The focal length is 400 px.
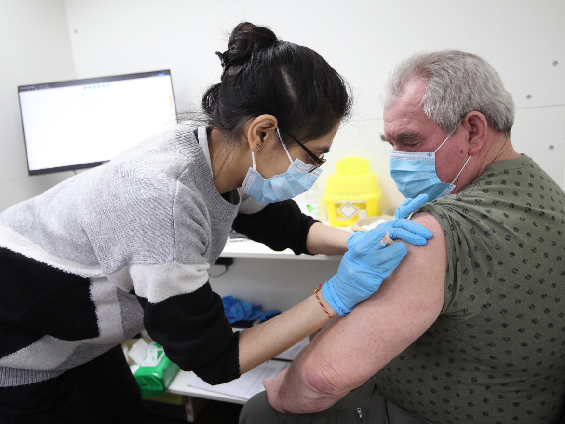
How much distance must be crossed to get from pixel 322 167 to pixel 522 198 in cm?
130

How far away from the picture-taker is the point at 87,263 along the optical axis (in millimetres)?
930

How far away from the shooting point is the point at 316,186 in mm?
2148

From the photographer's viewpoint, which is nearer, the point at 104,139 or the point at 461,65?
the point at 461,65

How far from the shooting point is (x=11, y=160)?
2.13 metres

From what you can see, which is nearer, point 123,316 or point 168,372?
point 123,316

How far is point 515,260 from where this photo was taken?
0.86m

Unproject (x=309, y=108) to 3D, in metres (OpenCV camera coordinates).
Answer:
(0.07, -0.25, 0.96)

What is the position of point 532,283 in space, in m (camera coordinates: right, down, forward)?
(0.55, 0.16, 0.87)

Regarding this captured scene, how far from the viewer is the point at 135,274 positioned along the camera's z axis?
0.85m

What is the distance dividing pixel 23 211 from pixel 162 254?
1.62 ft

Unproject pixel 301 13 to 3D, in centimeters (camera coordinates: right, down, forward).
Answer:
(9, -101, 203)

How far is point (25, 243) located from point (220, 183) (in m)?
0.49

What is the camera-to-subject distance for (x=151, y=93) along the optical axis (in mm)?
2124

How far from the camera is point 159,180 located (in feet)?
2.84

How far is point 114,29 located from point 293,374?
87.9 inches

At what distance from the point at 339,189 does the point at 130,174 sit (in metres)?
1.26

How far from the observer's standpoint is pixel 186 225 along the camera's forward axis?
0.87 metres

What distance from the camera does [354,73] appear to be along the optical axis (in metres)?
2.02

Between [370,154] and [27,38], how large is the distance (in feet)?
6.56

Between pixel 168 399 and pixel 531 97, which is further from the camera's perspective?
pixel 168 399

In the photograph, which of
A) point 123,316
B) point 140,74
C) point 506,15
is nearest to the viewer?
point 123,316

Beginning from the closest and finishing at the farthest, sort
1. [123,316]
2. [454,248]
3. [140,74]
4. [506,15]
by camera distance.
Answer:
[454,248] → [123,316] → [506,15] → [140,74]
